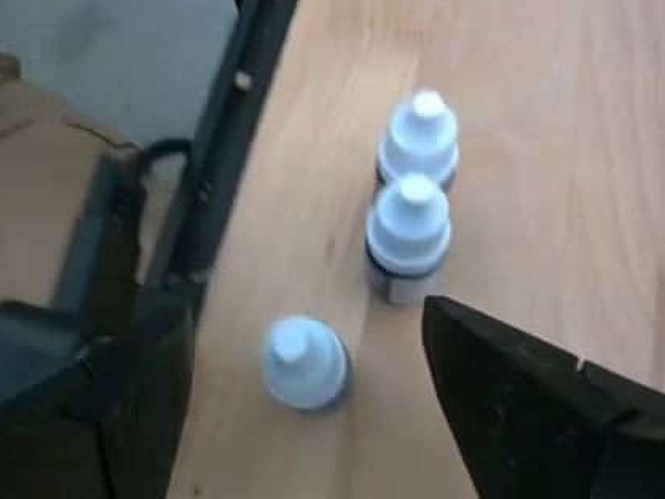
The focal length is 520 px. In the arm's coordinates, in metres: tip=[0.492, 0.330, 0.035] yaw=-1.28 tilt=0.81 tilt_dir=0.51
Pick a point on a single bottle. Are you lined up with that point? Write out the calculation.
Single bottle: pixel (305, 364)
Where the gripper would land if lowered straight down: (310, 315)
Offset right in the picture ≈ 0.001 m
Offset up in the picture ≈ -0.012 m
Picture right, in the arm's axes = (cos(yaw), sin(yaw)) = (cos(-1.28), sin(-1.28)) = (0.287, -0.958)
Picture up, in the arm's axes = (-sin(yaw), cos(yaw)) = (0.958, 0.287)
Move = offset right × picture right + offset up × picture up = 0.001 × (0.287, -0.958) + (-0.012) × (0.958, 0.287) = (-0.011, -0.004) m
Goal = tip + move = (0.492, 0.330) + (-0.011, -0.004) = (0.481, 0.326) m
Length of the move = √((-0.011)² + (-0.004)²) = 0.012 m
Lined up (within 0.02 m)? 0.012 < 0.02, so yes
